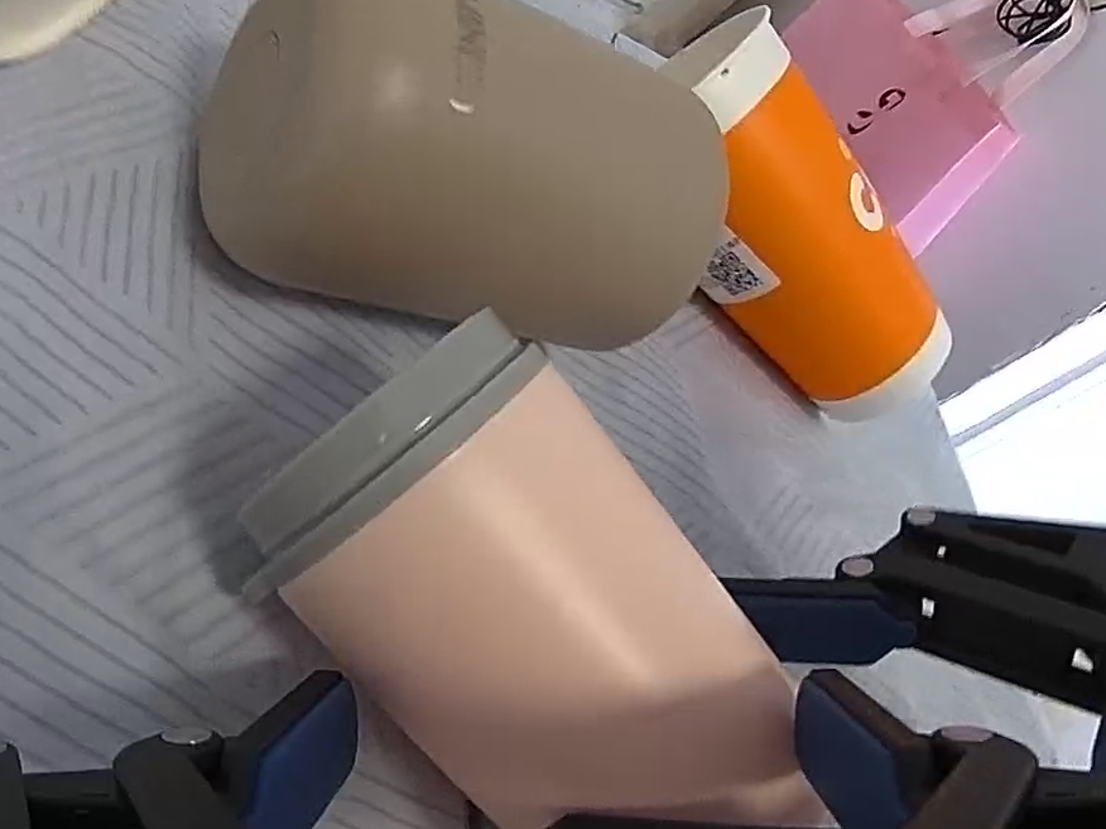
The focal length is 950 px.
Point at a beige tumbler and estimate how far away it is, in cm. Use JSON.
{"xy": [465, 540], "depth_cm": 13.3}
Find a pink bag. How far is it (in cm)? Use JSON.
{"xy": [928, 136], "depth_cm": 87.9}
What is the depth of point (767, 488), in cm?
30.0
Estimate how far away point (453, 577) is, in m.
0.134
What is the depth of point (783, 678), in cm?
16.0
